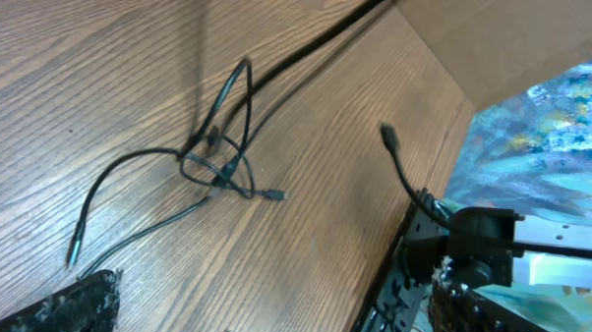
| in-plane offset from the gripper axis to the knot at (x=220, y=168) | left by 2.8 inches, then down by 3.6 inches |
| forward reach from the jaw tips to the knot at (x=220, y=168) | 11.3 inches |
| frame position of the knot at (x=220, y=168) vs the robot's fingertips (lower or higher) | higher |
